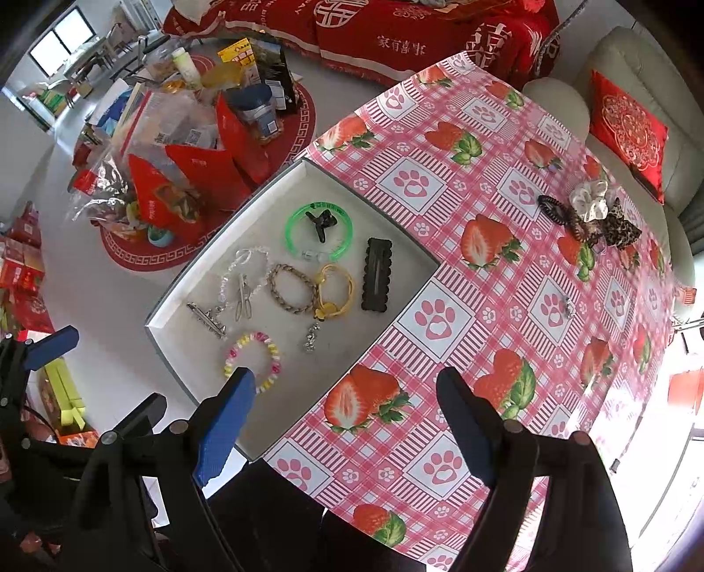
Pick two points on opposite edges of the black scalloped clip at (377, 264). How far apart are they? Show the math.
True size ≈ 8.1 cm
Endpoints: (373, 311), (380, 239)
Size in pixels = √((380 − 373)² + (311 − 239)²) = 72 px
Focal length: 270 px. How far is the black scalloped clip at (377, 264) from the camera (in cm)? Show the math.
Distance from the camera = focal length × true size / size in pixels = 270 × 8.1 / 72 = 30.4 cm
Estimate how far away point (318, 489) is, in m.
0.26
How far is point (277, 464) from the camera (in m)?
0.27
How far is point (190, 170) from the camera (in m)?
0.41
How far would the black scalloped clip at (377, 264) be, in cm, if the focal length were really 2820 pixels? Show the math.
Distance from the camera = focal length × true size / size in pixels = 2820 × 8.1 / 72 = 317.2 cm
